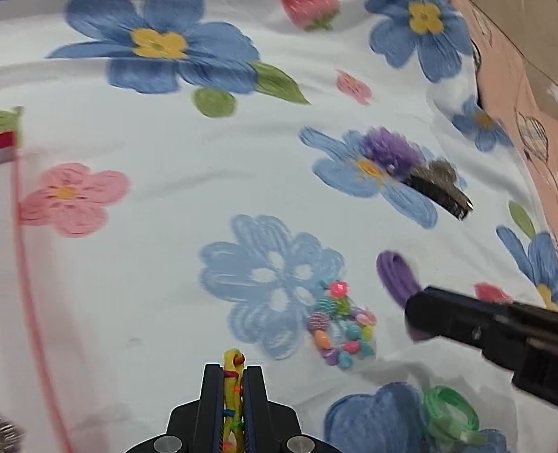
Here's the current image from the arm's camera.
Tell me the distance from the camera to the spot at (214, 108). Use mm.
349 mm.
Say the depth of the spot at (173, 123). Use mm.
308 mm.
In terms of distance to the camera, which is greater: the spot at (167, 284) or the spot at (309, 294)?
The spot at (309, 294).
Give the 3D distance separating the spot at (96, 110) and the spot at (167, 284). Use mm.
202 mm.
How far from the camera would you say the spot at (138, 300) is? Use mm.
183 mm.
What's the distance to the spot at (96, 110) from the camera position? Use mm.
290 mm.
